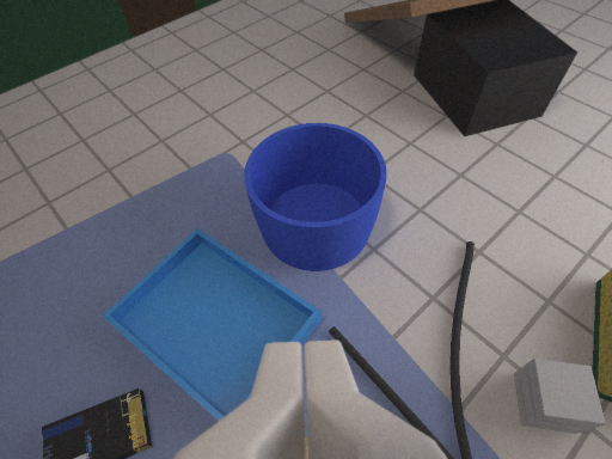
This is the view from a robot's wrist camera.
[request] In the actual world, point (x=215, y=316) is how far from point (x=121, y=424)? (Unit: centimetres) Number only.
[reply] 8.6
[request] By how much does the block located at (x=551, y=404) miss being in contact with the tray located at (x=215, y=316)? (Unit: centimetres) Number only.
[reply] 13.1
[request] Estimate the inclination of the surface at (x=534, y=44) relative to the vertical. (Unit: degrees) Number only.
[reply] 90
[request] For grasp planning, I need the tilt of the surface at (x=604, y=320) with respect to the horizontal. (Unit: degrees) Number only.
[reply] 89
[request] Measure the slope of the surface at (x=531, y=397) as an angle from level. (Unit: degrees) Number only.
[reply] 90
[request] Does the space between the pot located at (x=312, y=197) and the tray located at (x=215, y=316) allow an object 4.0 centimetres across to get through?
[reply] no
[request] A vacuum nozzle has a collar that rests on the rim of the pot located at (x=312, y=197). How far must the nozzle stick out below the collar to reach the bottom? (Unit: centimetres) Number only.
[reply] 6.2
